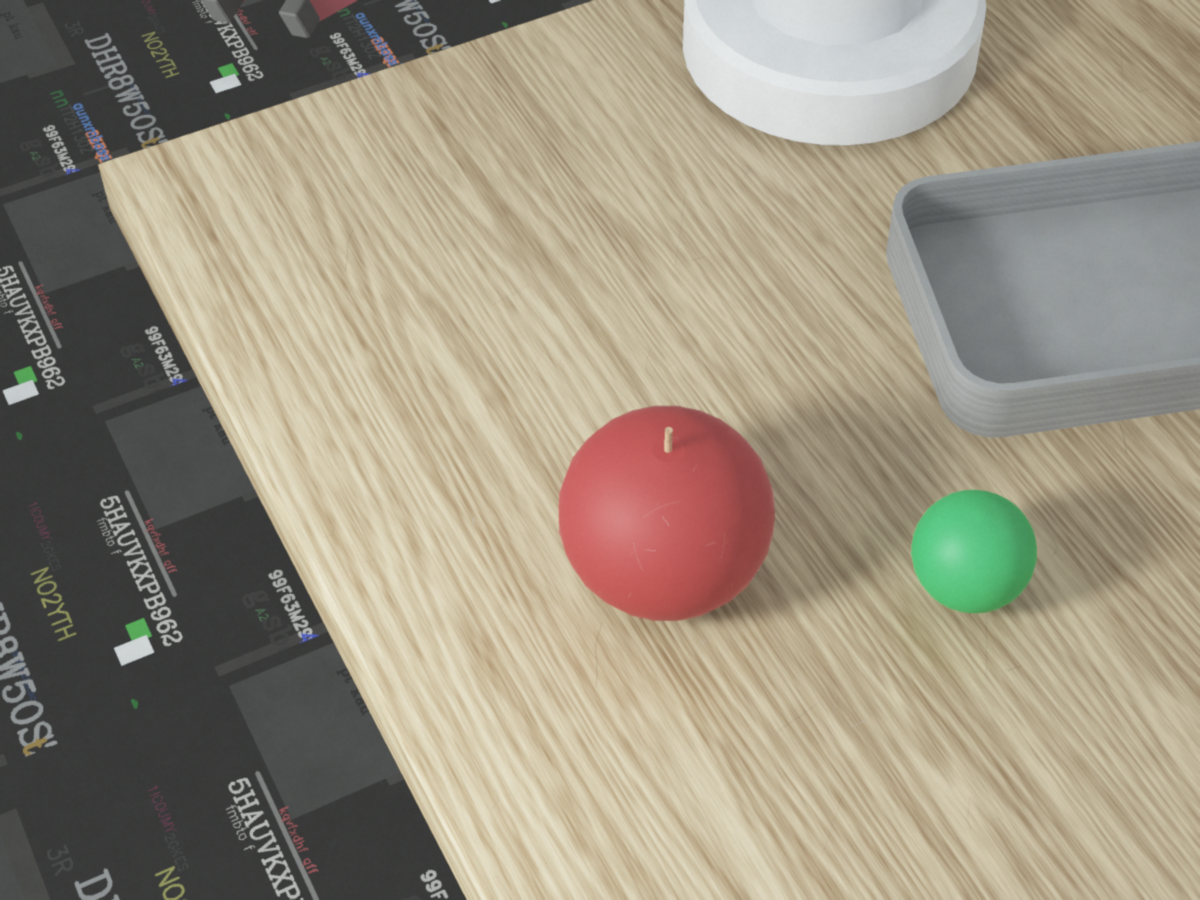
### How far into the scene is the ball at (974, 551), counting from the camera? In centimetres, please. Digits only.
67.5

### What's the depth to the point at (773, 598)? In centimetres, please. Digits only.
71.1

### Say the depth of the point at (362, 200). In centimetres, please. Digits only.
84.0

### camera to the point at (856, 1) distance pls
In centimetres, please. Digits only.
83.0

### Figure out whether the point at (41, 793) or the point at (1161, 312) is nearer the camera.
point at (1161, 312)

